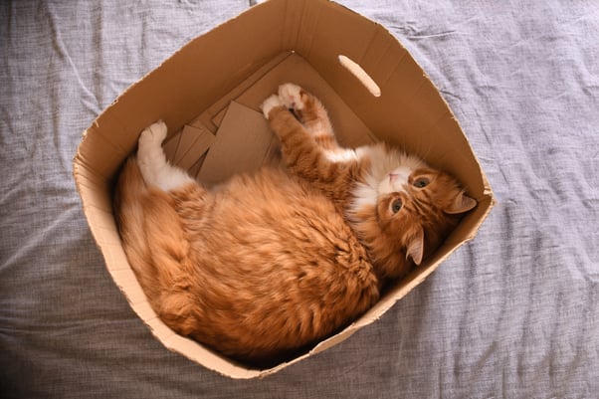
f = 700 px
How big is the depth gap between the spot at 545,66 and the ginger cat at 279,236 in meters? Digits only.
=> 0.128
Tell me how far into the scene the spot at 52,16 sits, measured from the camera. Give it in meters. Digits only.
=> 0.866
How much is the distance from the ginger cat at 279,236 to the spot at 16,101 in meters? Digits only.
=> 0.370
